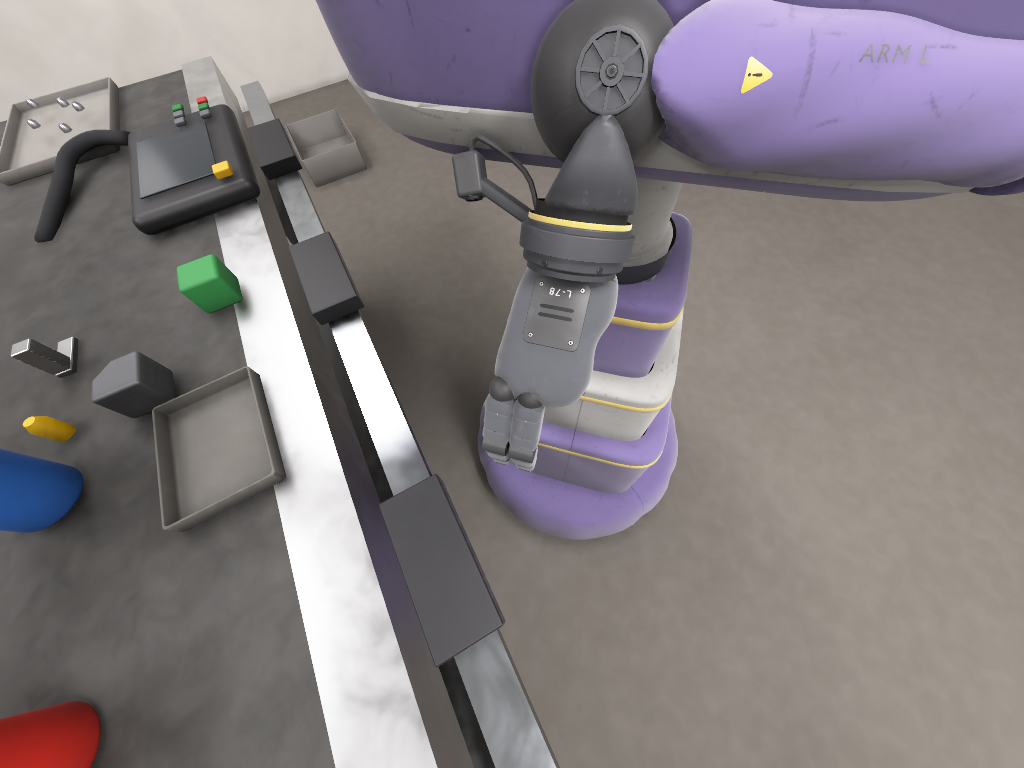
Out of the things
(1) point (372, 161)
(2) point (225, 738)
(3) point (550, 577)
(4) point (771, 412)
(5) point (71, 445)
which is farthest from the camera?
(1) point (372, 161)

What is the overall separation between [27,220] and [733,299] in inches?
73.02

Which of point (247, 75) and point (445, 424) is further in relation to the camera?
point (247, 75)

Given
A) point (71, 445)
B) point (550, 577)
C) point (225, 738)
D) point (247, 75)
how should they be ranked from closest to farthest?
point (225, 738) → point (71, 445) → point (550, 577) → point (247, 75)

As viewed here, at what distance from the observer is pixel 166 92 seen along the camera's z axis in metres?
0.83

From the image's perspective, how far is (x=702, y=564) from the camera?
1.02 metres

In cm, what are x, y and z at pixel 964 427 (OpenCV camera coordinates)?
(139.0, 13.4, 114.5)

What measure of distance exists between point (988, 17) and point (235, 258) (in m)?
0.73

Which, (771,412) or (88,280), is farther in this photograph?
(771,412)

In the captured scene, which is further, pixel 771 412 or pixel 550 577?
pixel 771 412

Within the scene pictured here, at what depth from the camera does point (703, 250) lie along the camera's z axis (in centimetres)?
155.5

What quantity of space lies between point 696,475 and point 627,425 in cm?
63.6

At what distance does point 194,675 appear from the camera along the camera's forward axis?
31.8 cm

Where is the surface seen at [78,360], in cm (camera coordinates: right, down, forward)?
(-56.7, -3.1, 48.8)

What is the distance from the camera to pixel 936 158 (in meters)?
0.17

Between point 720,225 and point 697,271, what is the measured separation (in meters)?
0.30

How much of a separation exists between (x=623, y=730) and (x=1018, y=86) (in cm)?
117.4

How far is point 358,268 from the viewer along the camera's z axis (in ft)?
5.36

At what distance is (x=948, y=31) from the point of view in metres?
0.14

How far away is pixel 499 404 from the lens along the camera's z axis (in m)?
0.24

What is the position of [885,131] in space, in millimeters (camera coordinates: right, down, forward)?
(157, -106, 157)

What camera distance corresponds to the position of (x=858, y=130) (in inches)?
6.22

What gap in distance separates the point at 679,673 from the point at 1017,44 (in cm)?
115.7
